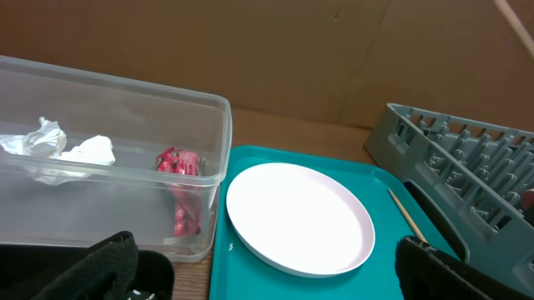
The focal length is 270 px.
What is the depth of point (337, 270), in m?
0.28
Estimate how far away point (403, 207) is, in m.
0.42
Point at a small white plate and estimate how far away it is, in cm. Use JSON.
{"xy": [301, 219], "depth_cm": 34.2}
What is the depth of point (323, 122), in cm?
65.7
